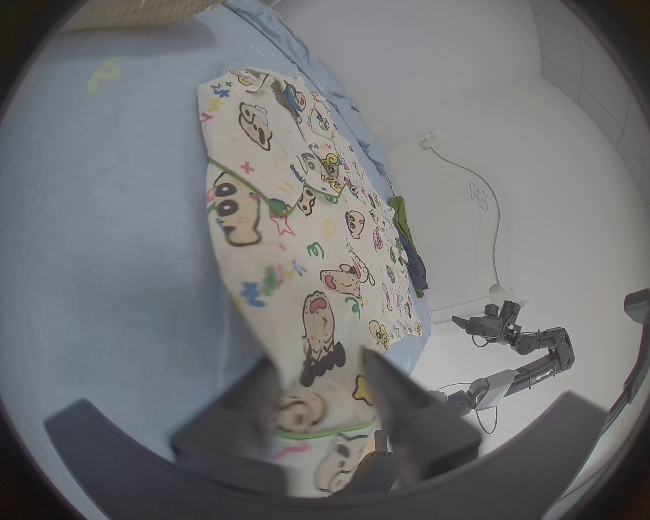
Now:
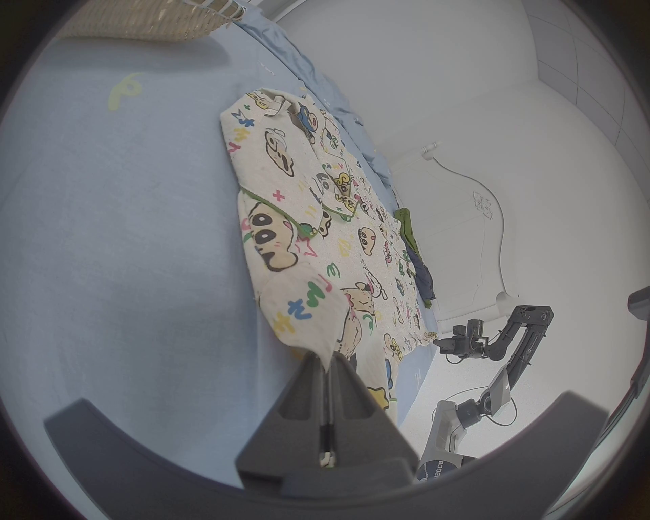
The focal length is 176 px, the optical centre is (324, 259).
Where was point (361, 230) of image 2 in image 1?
[348, 213]
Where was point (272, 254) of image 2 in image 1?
[233, 228]
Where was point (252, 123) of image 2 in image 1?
[227, 94]
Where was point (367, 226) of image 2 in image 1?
[356, 209]
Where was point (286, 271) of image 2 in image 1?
[247, 248]
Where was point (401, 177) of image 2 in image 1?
[397, 166]
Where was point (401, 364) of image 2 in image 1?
[387, 352]
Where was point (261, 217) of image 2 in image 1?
[224, 188]
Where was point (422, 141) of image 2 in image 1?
[419, 130]
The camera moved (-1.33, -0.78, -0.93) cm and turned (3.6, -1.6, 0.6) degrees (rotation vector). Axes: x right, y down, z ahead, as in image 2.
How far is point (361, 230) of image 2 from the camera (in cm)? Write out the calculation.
Match in image 1: (348, 213)
Lens distortion: small
With the camera's turn undone = (348, 213) rotated by (-3.6, 1.6, -0.6) degrees = (352, 224)
Disparity in x = 352 − 361 = -9 px, too small to triangulate
Depth by eye ≈ 27.6 cm
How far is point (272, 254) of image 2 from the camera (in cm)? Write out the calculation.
Match in image 1: (233, 228)
Lens distortion: too large to triangulate
Depth by eye ≈ 8.7 cm
